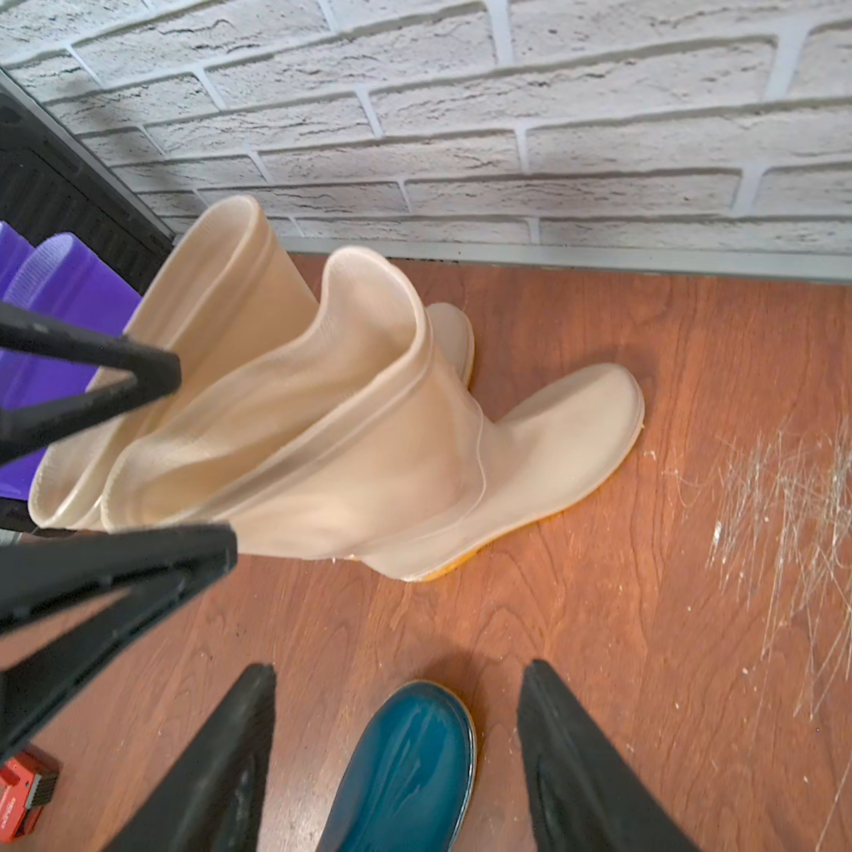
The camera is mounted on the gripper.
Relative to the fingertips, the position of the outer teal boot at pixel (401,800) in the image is lower.
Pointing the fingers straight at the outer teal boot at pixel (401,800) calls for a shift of 0.001 m right and 0.271 m down.
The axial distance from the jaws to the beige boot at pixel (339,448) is 0.104 m.
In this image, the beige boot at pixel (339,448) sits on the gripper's left.
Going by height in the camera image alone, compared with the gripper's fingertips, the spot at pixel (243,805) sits lower.
